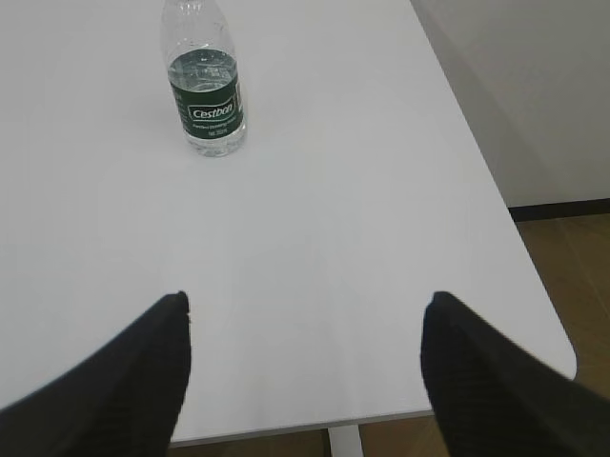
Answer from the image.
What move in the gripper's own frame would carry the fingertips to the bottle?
Left 7.4 centimetres, up 1.3 centimetres and forward 28.5 centimetres
